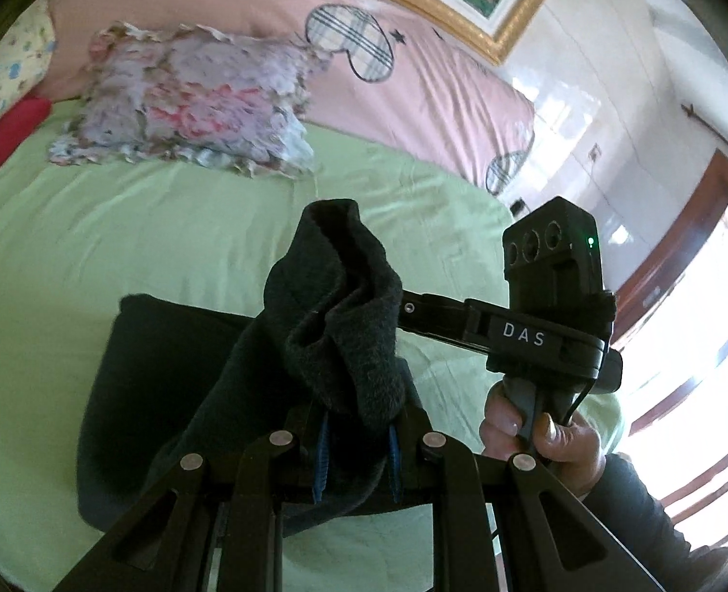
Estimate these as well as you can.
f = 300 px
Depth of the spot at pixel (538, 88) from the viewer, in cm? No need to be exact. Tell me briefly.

The estimated depth of the spot at pixel (538, 88) from the camera is 73 centimetres.

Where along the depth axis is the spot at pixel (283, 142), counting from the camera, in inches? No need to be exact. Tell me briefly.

The camera sees the spot at pixel (283, 142) at a depth of 17 inches.

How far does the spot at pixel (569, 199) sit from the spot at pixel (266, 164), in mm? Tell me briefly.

Between the spot at pixel (266, 164) and the spot at pixel (569, 199), the distance is 1486 millimetres.

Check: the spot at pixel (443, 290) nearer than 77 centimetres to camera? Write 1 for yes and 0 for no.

1

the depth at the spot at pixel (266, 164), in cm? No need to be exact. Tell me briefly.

The spot at pixel (266, 164) appears at a camera distance of 43 centimetres.

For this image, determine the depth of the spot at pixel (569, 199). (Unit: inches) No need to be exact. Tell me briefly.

The distance from the camera to the spot at pixel (569, 199) is 48 inches.

